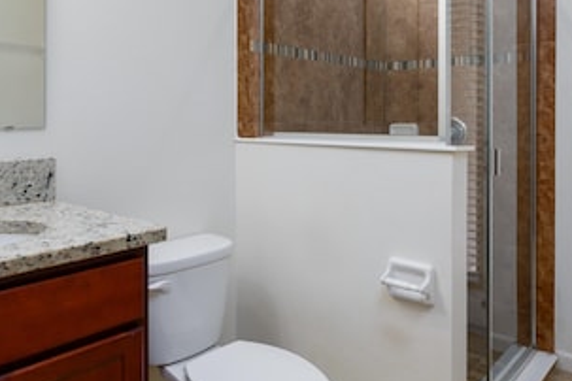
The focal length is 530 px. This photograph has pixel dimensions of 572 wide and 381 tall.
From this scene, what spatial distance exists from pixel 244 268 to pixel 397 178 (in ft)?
2.64

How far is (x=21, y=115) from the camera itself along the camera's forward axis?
1.48 m

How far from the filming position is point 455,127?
1.71 m

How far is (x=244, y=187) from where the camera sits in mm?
2144

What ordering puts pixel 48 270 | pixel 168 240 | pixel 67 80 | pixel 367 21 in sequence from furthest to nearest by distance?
pixel 367 21, pixel 168 240, pixel 67 80, pixel 48 270

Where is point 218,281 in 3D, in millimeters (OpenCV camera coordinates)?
(-223, 288, 1764)

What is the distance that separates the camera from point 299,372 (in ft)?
5.22

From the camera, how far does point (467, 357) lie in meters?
1.82

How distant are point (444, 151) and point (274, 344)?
3.37 ft

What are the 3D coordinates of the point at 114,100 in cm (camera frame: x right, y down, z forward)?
(-56, -30, 170)

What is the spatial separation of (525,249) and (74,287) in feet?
6.86

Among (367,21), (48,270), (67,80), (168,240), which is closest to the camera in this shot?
(48,270)

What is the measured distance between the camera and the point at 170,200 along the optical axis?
1898mm

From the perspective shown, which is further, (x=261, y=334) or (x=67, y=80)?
(x=261, y=334)

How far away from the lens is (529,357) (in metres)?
2.56

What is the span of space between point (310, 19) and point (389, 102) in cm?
53

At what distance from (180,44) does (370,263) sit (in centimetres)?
101

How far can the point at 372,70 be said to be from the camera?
7.18 feet

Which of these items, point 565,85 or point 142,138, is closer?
point 142,138

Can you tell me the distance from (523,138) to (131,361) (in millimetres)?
1964

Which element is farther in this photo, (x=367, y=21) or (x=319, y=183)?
(x=367, y=21)

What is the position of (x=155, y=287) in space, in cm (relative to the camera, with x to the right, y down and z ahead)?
(-38, 28, 159)

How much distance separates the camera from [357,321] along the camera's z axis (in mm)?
1864
